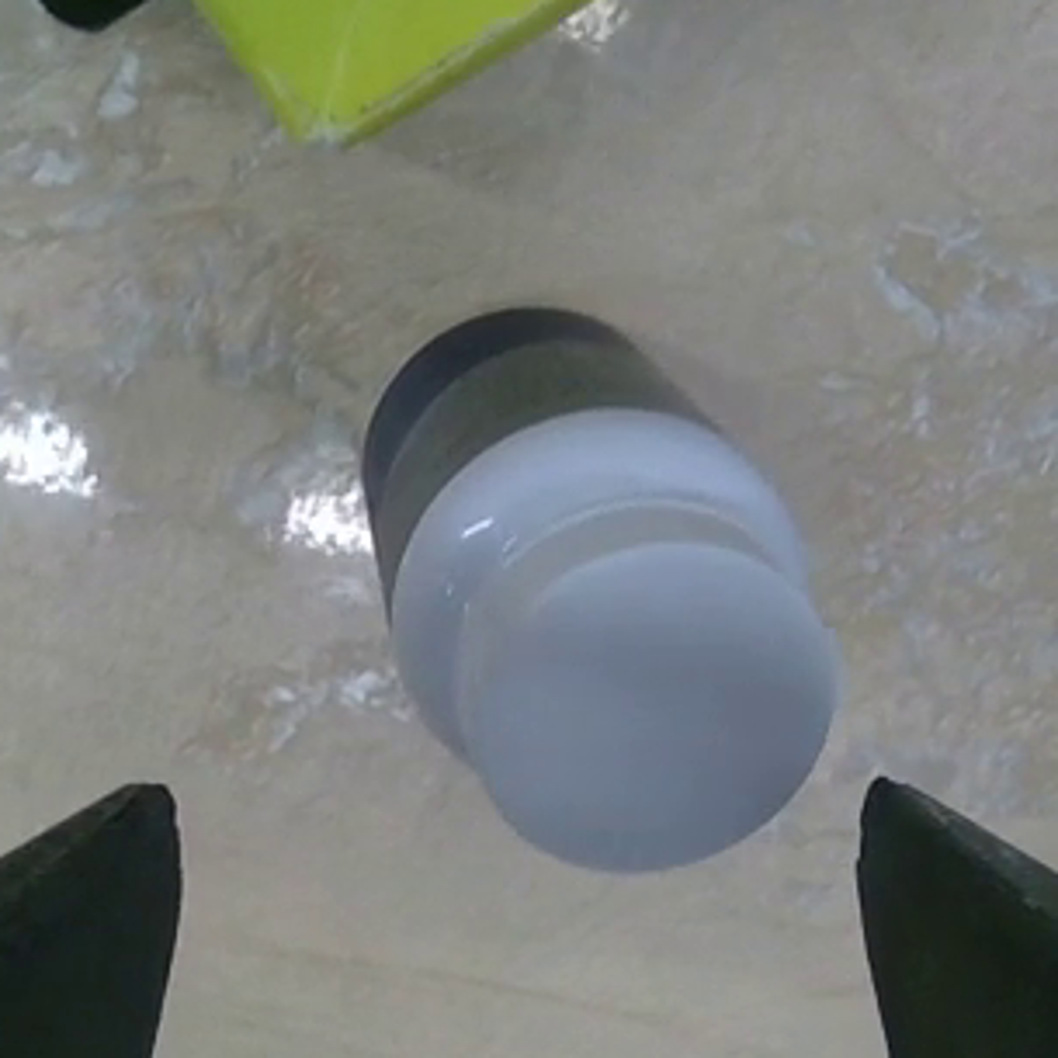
Measure the width of the white bottle from the image. Answer in a sentence.

That'd be about 0.05 m.

What depth does the camera see the white bottle at? Tell me briefly.

0.14 m.

